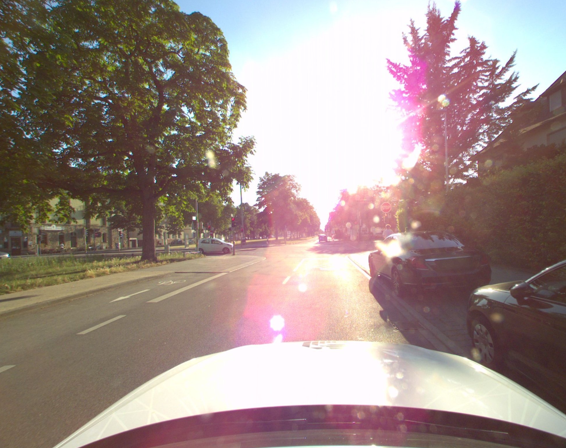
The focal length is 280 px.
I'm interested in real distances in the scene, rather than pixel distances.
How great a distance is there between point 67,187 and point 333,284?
14053 millimetres

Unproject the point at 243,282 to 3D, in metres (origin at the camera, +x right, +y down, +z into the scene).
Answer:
(-1.15, 1.80, 8.94)

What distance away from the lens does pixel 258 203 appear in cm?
5397

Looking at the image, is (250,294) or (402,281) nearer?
(402,281)

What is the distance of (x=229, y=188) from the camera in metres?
17.9

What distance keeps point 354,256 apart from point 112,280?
13.4m

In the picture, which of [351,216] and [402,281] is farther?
[351,216]

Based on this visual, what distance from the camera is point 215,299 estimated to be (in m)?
6.60

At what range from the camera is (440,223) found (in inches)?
508

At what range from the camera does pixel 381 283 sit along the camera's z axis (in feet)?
26.3

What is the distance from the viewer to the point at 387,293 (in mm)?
6729

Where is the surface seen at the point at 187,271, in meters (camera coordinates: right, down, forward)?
(-3.83, 1.92, 12.17)

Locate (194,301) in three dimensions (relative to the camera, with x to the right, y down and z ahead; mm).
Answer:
(-1923, 1721, 6615)

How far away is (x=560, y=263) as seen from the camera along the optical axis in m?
1.94

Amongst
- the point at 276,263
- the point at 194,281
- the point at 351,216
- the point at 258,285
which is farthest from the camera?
the point at 351,216

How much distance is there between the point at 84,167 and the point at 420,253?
19.8m

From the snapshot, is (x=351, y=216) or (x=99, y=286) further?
(x=351, y=216)

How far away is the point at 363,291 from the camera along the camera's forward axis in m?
6.99

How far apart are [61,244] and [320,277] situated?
195 feet

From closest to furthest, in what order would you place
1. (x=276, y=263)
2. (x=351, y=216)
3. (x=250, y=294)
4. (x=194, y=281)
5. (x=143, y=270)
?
(x=250, y=294)
(x=194, y=281)
(x=143, y=270)
(x=276, y=263)
(x=351, y=216)

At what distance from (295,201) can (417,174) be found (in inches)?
1879

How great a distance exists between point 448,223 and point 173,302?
11692 mm

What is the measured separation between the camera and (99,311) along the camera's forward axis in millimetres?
6038
